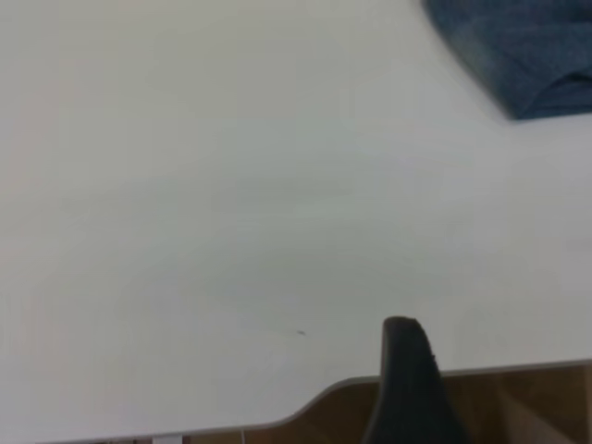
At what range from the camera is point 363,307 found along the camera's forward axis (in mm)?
403

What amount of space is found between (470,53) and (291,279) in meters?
0.27

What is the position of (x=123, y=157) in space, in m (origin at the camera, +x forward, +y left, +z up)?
(0.477, 0.150, 0.060)

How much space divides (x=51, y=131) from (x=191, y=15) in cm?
18.3

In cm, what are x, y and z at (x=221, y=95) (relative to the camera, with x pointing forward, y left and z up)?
(50.9, 7.3, 11.9)

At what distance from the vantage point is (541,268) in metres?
0.41

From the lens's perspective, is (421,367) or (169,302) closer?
(421,367)

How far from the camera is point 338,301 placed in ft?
1.33

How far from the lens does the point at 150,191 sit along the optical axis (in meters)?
0.46

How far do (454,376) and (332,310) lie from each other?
9.2 centimetres

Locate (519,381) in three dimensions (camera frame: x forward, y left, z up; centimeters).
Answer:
(38.1, -14.4, -10.2)

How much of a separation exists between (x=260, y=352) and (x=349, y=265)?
0.09 meters

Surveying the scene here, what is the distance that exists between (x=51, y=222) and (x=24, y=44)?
21.1 cm

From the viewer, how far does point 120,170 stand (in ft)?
1.55

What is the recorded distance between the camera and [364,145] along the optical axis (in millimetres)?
480

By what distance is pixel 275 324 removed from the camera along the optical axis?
399 millimetres

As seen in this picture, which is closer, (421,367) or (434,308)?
(421,367)

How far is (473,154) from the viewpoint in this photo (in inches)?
18.57

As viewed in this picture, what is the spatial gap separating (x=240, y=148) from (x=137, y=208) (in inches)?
3.89

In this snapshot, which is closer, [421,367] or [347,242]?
[421,367]

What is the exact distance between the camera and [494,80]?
0.49 metres
